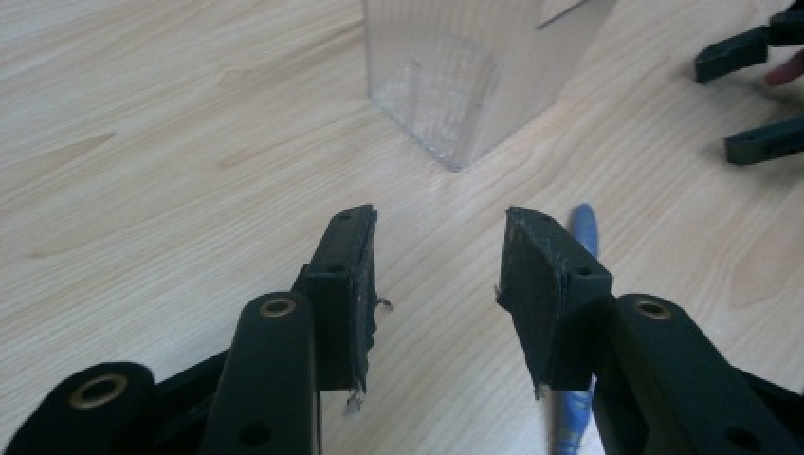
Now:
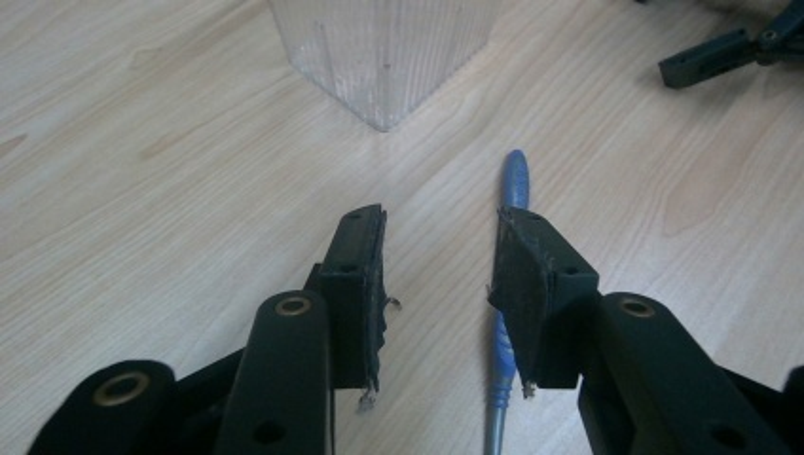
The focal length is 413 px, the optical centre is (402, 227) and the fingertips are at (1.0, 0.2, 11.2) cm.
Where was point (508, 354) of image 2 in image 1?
[579, 408]
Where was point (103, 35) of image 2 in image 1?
[198, 53]
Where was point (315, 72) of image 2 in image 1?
[394, 109]
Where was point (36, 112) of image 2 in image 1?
[128, 114]
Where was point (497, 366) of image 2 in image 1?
[565, 422]
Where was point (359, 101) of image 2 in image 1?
[435, 140]
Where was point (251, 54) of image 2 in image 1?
[333, 85]
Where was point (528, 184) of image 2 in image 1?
[596, 238]
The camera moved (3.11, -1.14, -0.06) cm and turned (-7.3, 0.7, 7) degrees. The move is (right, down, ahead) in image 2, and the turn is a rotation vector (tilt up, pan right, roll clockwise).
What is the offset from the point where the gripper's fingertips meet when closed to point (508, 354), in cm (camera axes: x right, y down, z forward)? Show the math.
Match in image 1: (579, 408)
Lens distortion: small
With the camera's turn undone = (579, 408) rotated by (7.3, -0.7, -7) degrees = (582, 327)
Shift in x = 582 - 508 = 74 px
Pixels from centre = 582 - 402 = 180 px
Depth = (focal length * move right - pixels from centre * move ahead) / shift = (413 * 3.11 - 180 * (-0.06)) / 74 = (1284.43 - (-10.8)) / 74 = 1295.23 / 74 = 17.5 cm
Right of the camera = (x - centre x) * depth / focal length = (508 - 402) * 17.5 / 413 = 4.5 cm
Down from the camera = (y - centre y) * depth / focal length = (354 - 227) * 17.5 / 413 = 5.4 cm
Offset = (right, down, depth) - fingertips = (4.5, 5.4, 17.5) - (1.0, 0.2, 11.2) = (3.5, 5.2, 6.3) cm
Between the fingers? no
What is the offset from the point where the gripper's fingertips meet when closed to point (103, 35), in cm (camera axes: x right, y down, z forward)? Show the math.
Match in image 1: (198, 53)
Lens distortion: small
With the camera's turn undone = (198, 53) rotated by (7.3, -0.7, -7) degrees = (154, 15)
Shift in x = 154 - 103 = 51 px
Pixels from centre = 154 - 402 = -248 px
Depth = (focal length * move right - pixels from centre * move ahead) / shift = (413 * 3.11 - (-248) * (-0.06)) / 51 = (1284.43 - 14.88) / 51 = 1269.55 / 51 = 24.9 cm
Right of the camera ≈ -18.2 cm
Down from the camera ≈ -11.8 cm
Offset = (right, down, depth) - fingertips = (-18.2, -11.8, 24.9) - (1.0, 0.2, 11.2) = (-19.2, -12.0, 13.7) cm
Between the fingers? no
